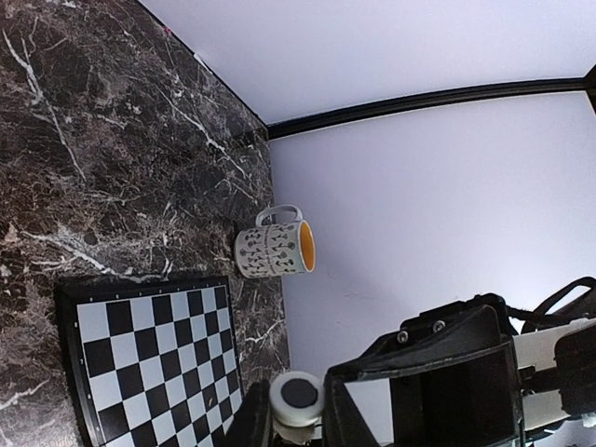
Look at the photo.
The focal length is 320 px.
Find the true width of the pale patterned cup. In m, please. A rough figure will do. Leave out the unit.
0.14
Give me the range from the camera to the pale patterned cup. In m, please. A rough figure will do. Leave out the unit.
0.50
